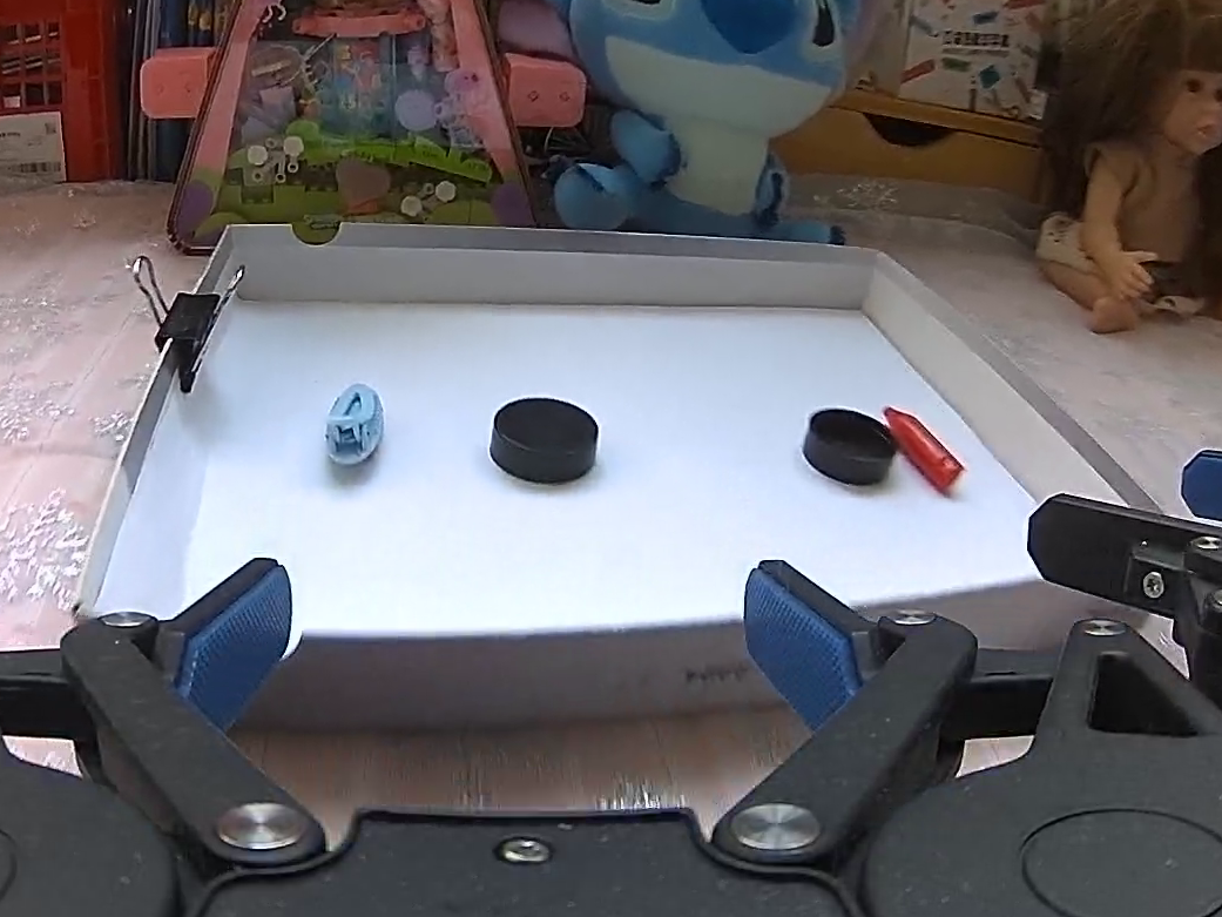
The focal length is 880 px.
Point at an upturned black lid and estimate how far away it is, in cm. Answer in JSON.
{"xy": [850, 445], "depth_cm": 28.6}
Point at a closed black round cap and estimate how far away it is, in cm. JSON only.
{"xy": [545, 439], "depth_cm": 26.9}
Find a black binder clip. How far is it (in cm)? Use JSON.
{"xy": [186, 331], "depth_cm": 26.2}
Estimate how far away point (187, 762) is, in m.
0.066
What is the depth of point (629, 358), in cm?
34.4
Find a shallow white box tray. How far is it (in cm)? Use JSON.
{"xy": [411, 560], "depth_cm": 23.2}
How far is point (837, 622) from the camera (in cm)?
10.8
